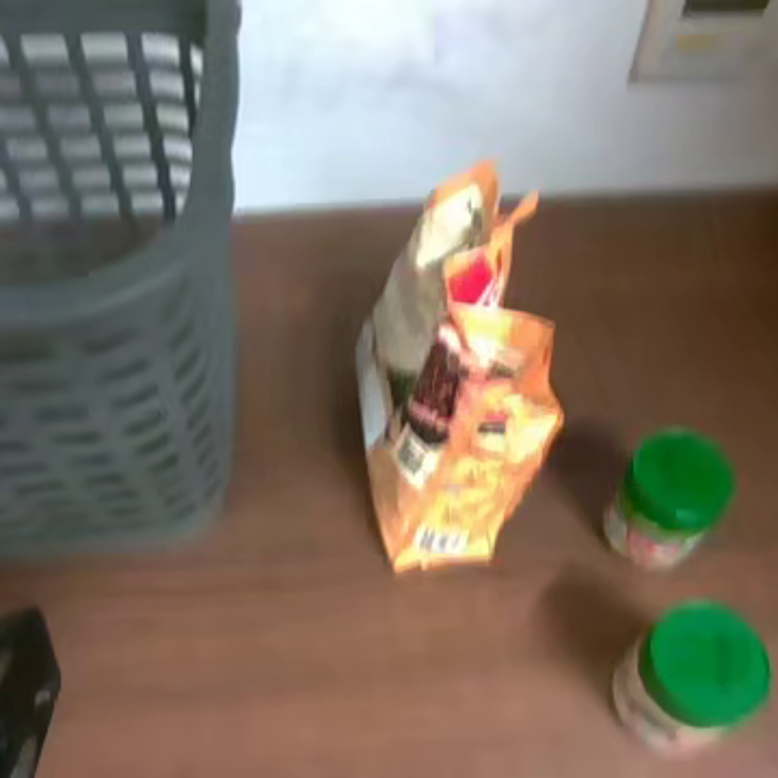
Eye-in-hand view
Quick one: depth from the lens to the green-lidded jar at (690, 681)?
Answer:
From the viewpoint of this photo, the green-lidded jar at (690, 681) is 37.1 centimeters away.
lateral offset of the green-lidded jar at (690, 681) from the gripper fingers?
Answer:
Laterally, the green-lidded jar at (690, 681) lies away from the gripper tips by 13.8 centimeters to the right.
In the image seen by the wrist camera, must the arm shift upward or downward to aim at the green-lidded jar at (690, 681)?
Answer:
Pointing the TCP at the green-lidded jar at (690, 681) means moving it in the image down.
